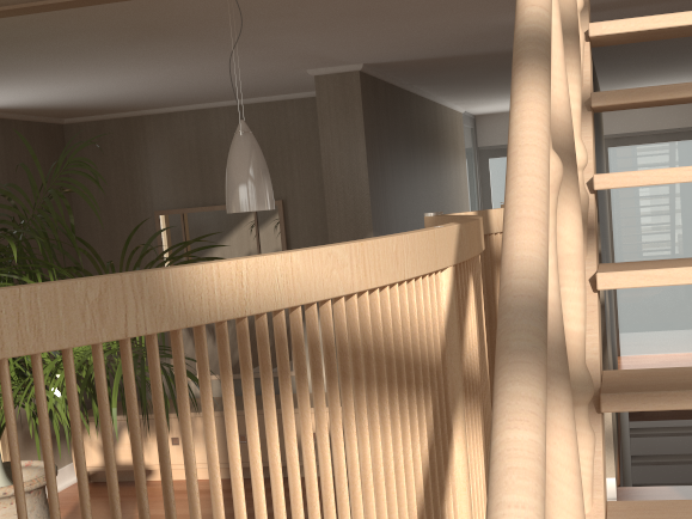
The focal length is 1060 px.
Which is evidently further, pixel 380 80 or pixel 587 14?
pixel 380 80

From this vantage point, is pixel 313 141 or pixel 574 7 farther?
pixel 313 141

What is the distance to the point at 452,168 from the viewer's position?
28.2 ft

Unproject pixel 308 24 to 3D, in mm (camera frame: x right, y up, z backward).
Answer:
(-147, 938, -4311)

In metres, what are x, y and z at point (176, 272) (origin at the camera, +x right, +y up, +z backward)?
(-0.14, -0.01, -0.87)

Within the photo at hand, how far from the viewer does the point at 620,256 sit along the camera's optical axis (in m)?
9.99

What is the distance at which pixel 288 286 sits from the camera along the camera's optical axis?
0.97 meters

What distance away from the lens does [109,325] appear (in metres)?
0.82

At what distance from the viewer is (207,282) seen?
889 mm

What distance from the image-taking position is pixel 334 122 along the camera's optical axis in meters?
5.75

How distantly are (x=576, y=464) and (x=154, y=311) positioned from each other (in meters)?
0.50

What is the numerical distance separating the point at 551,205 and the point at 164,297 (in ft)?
1.42

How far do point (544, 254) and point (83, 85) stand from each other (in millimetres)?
5070

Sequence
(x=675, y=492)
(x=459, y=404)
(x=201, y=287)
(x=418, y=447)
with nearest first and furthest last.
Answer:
(x=201, y=287)
(x=418, y=447)
(x=459, y=404)
(x=675, y=492)

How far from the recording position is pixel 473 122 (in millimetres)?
10126

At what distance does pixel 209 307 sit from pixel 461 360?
563mm

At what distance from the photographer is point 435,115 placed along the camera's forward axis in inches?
314

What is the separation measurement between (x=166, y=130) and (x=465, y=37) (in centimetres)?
276

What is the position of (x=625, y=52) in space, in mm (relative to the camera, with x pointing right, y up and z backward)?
(1606, 1188, -6103)

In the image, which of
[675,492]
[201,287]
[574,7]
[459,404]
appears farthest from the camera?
[675,492]

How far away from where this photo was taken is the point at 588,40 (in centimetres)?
243

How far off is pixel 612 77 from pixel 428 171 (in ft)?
4.81

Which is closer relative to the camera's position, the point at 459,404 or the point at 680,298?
the point at 459,404
